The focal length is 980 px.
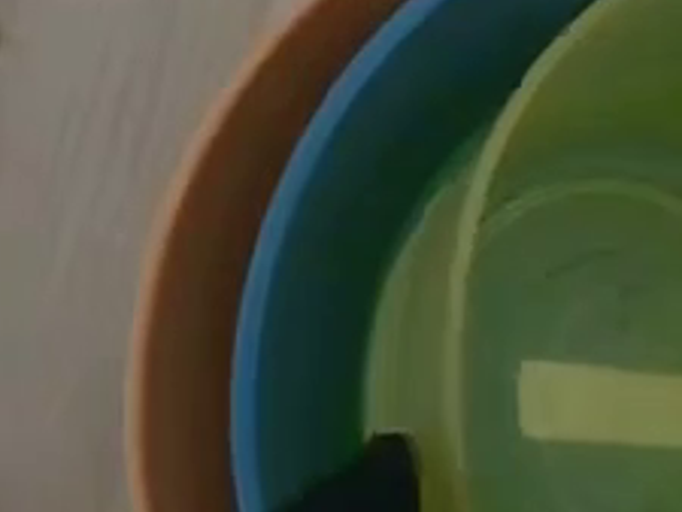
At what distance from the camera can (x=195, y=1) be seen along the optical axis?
0.726ft

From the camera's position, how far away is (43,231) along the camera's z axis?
0.721 ft

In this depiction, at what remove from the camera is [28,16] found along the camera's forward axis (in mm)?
223

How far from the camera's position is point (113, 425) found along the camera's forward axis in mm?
216

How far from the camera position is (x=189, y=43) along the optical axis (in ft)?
0.724

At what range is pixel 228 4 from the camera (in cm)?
22.1

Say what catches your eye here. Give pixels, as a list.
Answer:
- orange bowl [198, 268]

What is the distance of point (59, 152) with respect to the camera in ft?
0.724

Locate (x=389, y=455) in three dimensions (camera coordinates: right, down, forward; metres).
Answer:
(0.005, 0.020, 0.096)

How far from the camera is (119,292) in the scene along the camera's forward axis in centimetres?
21.8
